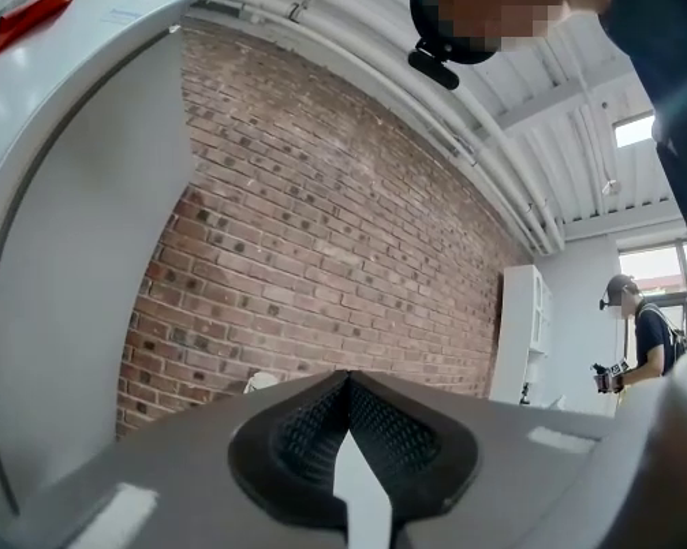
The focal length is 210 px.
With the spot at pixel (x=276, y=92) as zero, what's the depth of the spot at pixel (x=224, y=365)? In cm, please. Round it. -16cm
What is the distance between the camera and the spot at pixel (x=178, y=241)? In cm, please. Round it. 56cm
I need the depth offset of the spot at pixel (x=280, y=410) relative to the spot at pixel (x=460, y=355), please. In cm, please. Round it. -108cm
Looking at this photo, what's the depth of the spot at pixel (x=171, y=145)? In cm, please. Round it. 34cm
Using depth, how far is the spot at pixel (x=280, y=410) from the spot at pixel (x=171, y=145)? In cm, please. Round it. 57cm
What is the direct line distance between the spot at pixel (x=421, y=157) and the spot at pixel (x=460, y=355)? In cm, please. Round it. 128cm
